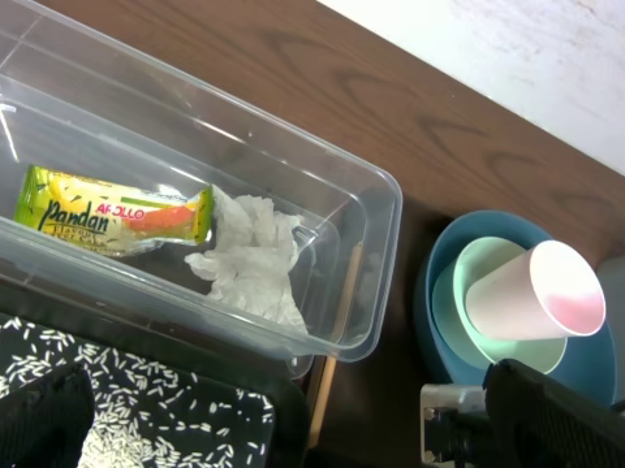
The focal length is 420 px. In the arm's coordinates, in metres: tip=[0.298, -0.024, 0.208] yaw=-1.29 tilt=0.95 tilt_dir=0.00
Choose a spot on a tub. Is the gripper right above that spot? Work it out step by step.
Tub: pixel (369, 195)
Spot straight below the gripper: (164, 414)
Offset right in the image ≈ 0.112 m
Offset up in the image ≈ 0.144 m
Image right, in the arm's axes = (cos(yaw), sin(yaw)) = (cos(-1.29), sin(-1.29)) = (0.277, -0.961)
Image up, in the arm's axes = (-sin(yaw), cos(yaw)) = (0.961, 0.277)
Move = offset right · image right + offset up · image up = 0.112 · (0.277, -0.961) + 0.144 · (0.961, 0.277) = (0.169, -0.068) m
New position = tip + move = (0.298, -0.024) + (0.169, -0.068) = (0.467, -0.092) m
Distance to move = √(0.169² + (-0.068)²) = 0.182 m
Lined up (within 0.02 m)? 0.182 ≥ 0.02, so no
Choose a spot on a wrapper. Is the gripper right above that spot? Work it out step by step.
Wrapper: pixel (108, 215)
Spot straight below the gripper: (164, 414)
Offset right in the image ≈ -0.057 m
Offset up in the image ≈ 0.131 m
Image right, in the arm's axes = (cos(yaw), sin(yaw)) = (cos(-1.29), sin(-1.29)) = (0.277, -0.961)
Image up, in the arm's axes = (-sin(yaw), cos(yaw)) = (0.961, 0.277)
Move = offset right · image right + offset up · image up = -0.057 · (0.277, -0.961) + 0.131 · (0.961, 0.277) = (0.110, 0.091) m
New position = tip + move = (0.298, -0.024) + (0.110, 0.091) = (0.408, 0.067) m
Distance to move = √(0.110² + 0.091²) = 0.143 m
Lined up (within 0.02 m)? 0.143 ≥ 0.02, so no
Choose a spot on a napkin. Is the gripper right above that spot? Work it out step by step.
Napkin: pixel (251, 261)
Spot straight below the gripper: (164, 414)
Offset right in the image ≈ 0.040 m
Offset up in the image ≈ 0.097 m
Image right, in the arm's axes = (cos(yaw), sin(yaw)) = (cos(-1.29), sin(-1.29)) = (0.277, -0.961)
Image up, in the arm's axes = (-sin(yaw), cos(yaw)) = (0.961, 0.277)
Move = offset right · image right + offset up · image up = 0.040 · (0.277, -0.961) + 0.097 · (0.961, 0.277) = (0.104, -0.012) m
New position = tip + move = (0.298, -0.024) + (0.104, -0.012) = (0.402, -0.036) m
Distance to move = √(0.104² + (-0.012)²) = 0.105 m
Lined up (within 0.02 m)? 0.105 ≥ 0.02, so no
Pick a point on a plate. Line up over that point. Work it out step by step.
Plate: pixel (440, 293)
Spot straight below the gripper: (164, 414)
Offset right in the image ≈ 0.205 m
Offset up in the image ≈ 0.096 m
Image right, in the arm's axes = (cos(yaw), sin(yaw)) = (cos(-1.29), sin(-1.29)) = (0.277, -0.961)
Image up, in the arm's axes = (-sin(yaw), cos(yaw)) = (0.961, 0.277)
Move = offset right · image right + offset up · image up = 0.205 · (0.277, -0.961) + 0.096 · (0.961, 0.277) = (0.149, -0.170) m
New position = tip + move = (0.298, -0.024) + (0.149, -0.170) = (0.447, -0.194) m
Distance to move = √(0.149² + (-0.170)²) = 0.226 m
Lined up before moving (within 0.02 m)? 0.226 ≥ 0.02, so no
